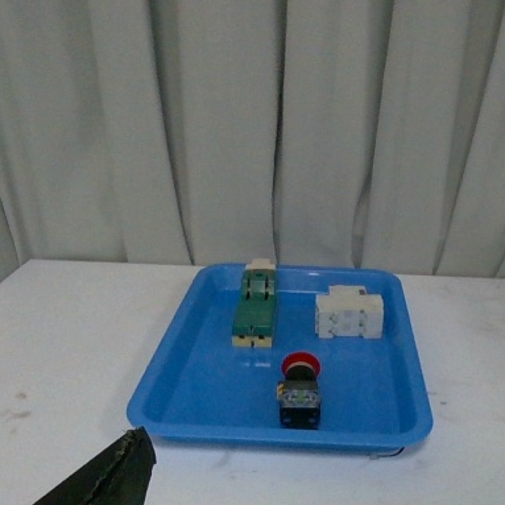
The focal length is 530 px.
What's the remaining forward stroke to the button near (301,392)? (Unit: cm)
30.0 centimetres
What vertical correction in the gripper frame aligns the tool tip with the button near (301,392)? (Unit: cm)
21.9 centimetres down
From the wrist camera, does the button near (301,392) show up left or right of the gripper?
Left
